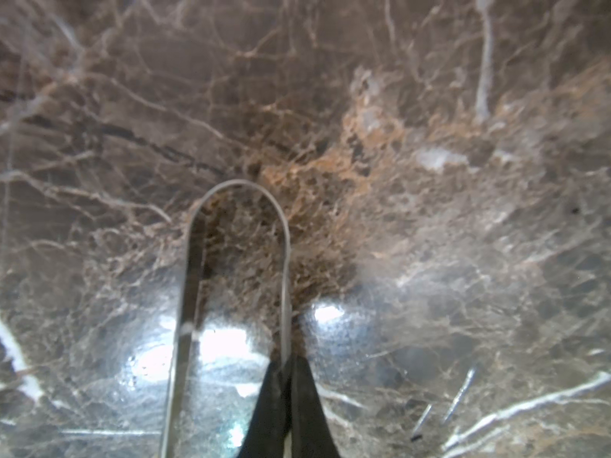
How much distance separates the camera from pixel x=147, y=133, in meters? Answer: 0.066m
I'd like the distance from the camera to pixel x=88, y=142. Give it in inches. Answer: 2.6in
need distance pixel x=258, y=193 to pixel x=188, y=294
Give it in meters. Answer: 0.040m
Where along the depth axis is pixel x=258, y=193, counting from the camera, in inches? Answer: 3.0in
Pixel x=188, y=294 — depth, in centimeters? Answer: 8.3cm
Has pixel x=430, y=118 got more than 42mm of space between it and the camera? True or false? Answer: true
